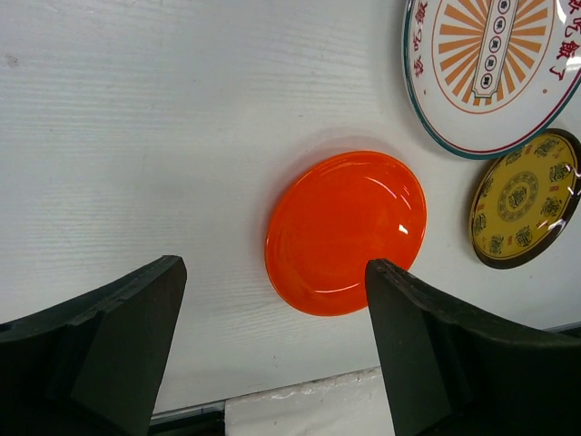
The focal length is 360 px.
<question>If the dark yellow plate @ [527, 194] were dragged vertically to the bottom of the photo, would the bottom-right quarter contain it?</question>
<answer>yes</answer>
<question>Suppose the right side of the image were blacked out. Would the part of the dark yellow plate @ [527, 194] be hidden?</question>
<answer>yes</answer>
